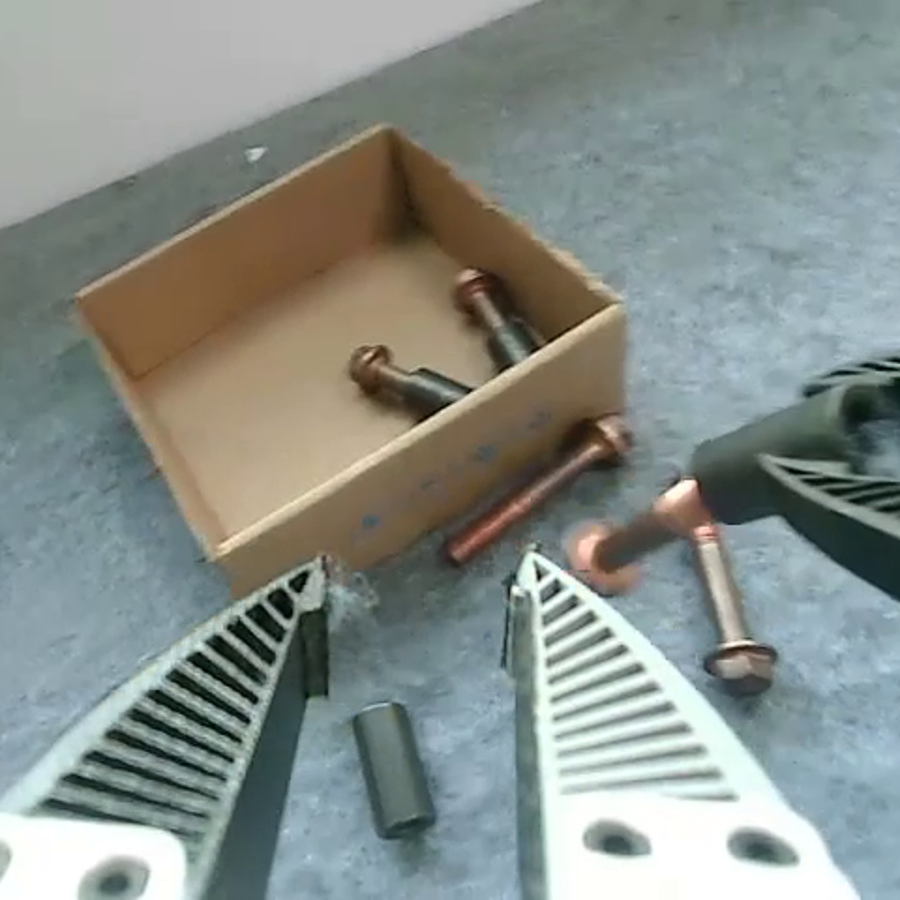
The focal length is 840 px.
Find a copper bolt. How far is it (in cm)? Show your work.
Pixel: (602, 445)
Edge pixels: (445, 545), (624, 428)
Size in pixels = sqrt((624 - 445)**2 + (545 - 428)**2) = 214 px
Physical size ~ 7.1 cm
Distance = focal length * physical size / size in pixels = 840 * 7.1 / 214 = 27.9 cm
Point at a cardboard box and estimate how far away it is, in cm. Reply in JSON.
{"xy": [227, 329], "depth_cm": 36.6}
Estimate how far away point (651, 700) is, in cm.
8.9
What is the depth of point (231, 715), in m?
0.098
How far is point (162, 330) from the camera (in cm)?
35.5
